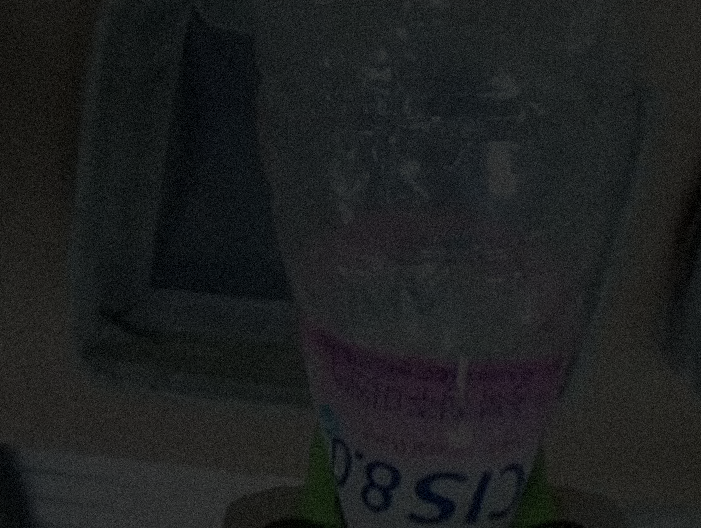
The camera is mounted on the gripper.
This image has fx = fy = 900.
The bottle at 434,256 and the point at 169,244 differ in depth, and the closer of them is the bottle at 434,256.
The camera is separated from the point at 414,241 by 10.2 cm.
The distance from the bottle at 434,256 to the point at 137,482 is 71.1 cm.
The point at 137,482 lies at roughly 75.8 cm from the camera.
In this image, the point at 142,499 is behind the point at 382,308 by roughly 66.1 cm.
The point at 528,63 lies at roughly 9.7 cm from the camera.
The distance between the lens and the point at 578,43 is 9.9 cm.
